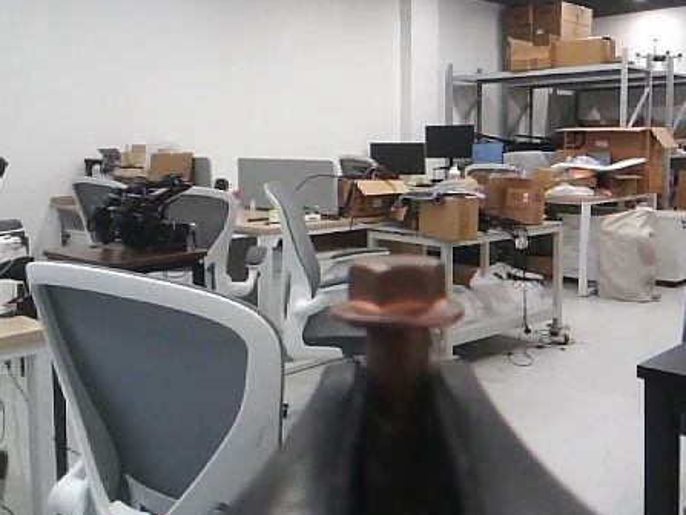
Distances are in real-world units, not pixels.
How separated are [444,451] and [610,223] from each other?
524.5cm

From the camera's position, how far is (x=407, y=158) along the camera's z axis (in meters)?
5.840

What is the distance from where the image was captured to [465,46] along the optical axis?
21.433 ft

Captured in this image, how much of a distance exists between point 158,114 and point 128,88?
0.810ft

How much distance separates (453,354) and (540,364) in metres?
0.428

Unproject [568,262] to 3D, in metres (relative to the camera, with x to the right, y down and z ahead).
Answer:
(1.589, 0.039, 5.227)

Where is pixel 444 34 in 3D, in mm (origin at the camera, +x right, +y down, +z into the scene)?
(872, -1928, 6349)

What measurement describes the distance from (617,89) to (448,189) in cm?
357.4

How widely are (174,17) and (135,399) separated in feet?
13.800

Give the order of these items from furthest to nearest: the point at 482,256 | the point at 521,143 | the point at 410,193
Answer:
the point at 521,143 → the point at 482,256 → the point at 410,193

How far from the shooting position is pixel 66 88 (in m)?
4.530

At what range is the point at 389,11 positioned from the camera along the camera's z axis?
6023 millimetres

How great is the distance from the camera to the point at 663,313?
464.9 cm

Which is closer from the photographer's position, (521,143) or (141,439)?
(141,439)

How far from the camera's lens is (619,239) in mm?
4929

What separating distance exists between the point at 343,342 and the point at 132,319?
1760 mm

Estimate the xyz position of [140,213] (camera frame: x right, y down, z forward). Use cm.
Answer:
(-54.9, -12.1, 209.0)

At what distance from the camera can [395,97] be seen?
6117 millimetres

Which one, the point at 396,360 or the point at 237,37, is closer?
the point at 396,360

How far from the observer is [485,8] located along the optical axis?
21.806 feet

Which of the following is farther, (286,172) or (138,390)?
(286,172)

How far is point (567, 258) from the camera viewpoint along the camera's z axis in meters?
5.219

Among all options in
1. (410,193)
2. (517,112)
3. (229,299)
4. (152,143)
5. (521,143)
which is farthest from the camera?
(517,112)
